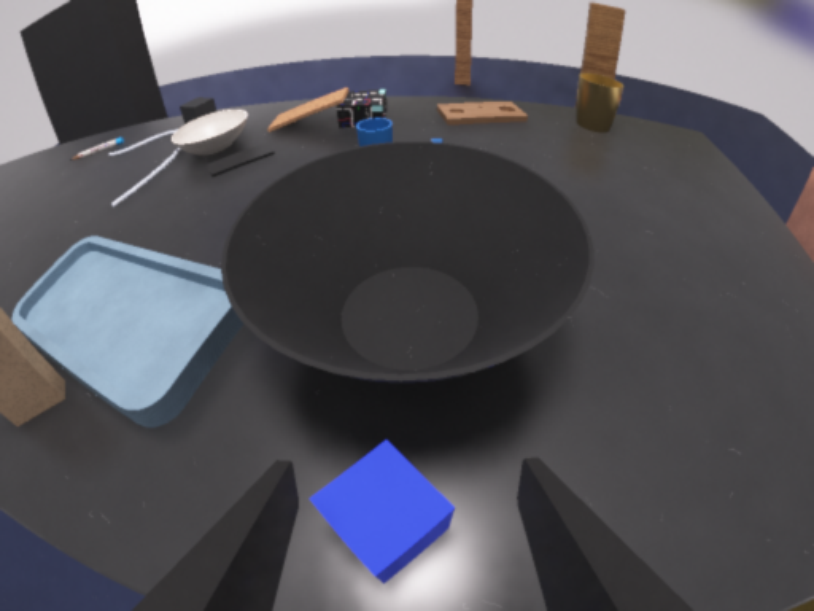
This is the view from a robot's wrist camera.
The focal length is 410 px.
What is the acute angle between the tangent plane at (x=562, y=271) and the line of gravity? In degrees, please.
33
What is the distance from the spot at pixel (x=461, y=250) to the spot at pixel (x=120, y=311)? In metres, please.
0.24
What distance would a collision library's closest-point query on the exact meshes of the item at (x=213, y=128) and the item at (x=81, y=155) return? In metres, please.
0.18
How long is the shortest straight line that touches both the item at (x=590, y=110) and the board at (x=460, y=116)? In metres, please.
0.07
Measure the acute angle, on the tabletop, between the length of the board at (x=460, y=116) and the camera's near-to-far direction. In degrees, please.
81
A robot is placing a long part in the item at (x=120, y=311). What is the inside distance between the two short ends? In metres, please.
0.20
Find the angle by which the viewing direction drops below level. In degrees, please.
47
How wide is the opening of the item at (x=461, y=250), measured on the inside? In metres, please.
0.17
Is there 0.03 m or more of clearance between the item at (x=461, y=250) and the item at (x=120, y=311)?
yes
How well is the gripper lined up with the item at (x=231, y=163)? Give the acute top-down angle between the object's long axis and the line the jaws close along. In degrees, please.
32
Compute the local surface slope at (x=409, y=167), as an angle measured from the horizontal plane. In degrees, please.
57
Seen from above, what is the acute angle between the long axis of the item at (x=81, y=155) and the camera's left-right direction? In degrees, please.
13
